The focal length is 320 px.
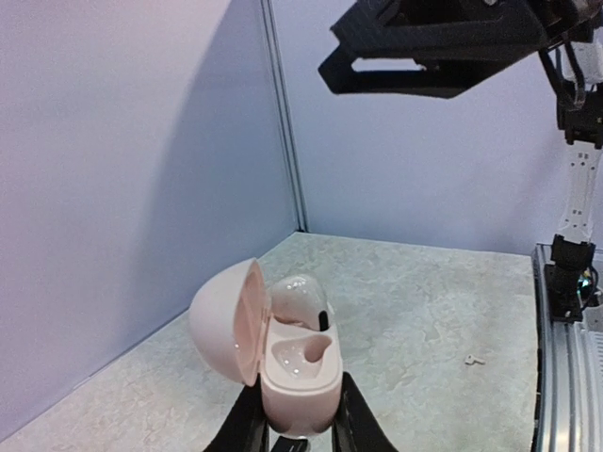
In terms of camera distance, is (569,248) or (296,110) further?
(296,110)

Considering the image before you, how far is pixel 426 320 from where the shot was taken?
0.54 m

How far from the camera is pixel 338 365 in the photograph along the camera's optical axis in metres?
0.07

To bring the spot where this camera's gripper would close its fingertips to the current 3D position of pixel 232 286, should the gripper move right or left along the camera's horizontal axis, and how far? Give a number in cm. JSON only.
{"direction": "left", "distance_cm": 1.7}

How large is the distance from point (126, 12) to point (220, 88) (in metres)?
0.31

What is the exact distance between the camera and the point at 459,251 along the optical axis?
0.74 m

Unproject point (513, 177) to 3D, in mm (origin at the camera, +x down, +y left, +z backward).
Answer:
(-108, -527, -662)

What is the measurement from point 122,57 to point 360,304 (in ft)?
2.30

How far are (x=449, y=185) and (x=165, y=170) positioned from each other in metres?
0.69

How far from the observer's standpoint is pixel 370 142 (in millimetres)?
855

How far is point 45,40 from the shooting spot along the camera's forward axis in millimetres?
385

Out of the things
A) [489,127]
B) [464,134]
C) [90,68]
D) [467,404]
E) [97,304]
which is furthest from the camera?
[464,134]

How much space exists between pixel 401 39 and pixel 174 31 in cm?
71.8

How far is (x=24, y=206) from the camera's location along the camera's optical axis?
0.41 m

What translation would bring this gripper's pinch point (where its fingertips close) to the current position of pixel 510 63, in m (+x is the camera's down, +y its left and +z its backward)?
(-0.116, -0.084, -0.006)

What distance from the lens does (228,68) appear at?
0.77m

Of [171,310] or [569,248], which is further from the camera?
[171,310]

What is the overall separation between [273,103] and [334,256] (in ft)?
1.62

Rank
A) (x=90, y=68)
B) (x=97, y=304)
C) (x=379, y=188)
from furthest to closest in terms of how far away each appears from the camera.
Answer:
1. (x=379, y=188)
2. (x=97, y=304)
3. (x=90, y=68)

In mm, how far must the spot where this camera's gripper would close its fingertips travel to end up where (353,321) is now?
515

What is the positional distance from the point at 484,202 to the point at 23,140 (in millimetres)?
1005

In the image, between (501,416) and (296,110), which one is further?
(296,110)

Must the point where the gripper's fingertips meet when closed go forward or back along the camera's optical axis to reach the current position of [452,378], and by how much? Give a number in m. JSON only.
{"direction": "forward", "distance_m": 0.310}

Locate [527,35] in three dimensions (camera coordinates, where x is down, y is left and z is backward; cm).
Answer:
(-6.8, -8.4, -8.3)

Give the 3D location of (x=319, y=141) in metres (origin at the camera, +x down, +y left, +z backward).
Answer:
(-0.241, -0.063, -0.947)

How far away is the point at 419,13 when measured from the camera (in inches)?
3.80

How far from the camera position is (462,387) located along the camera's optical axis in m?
0.38
